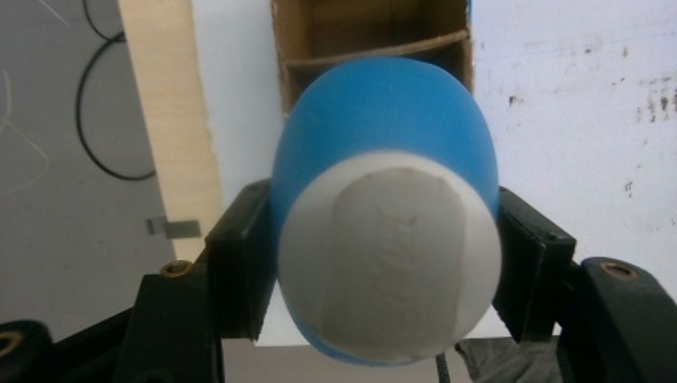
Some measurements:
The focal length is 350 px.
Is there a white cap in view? yes
